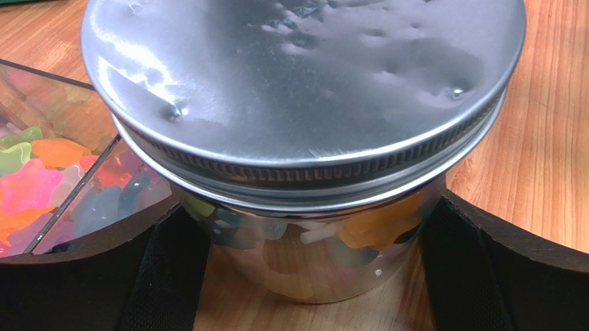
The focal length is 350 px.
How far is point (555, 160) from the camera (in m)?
0.16
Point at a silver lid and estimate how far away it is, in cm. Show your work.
Location: (300, 61)
Edges: (89, 73), (510, 73)
Size in pixels = 510 − 89 = 421 px
Physical size ≈ 6.7 cm
Depth = focal length × physical size / size in pixels = 350 × 6.7 / 421 = 5.6 cm
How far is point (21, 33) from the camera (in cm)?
22.0
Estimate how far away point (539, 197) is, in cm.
15.1
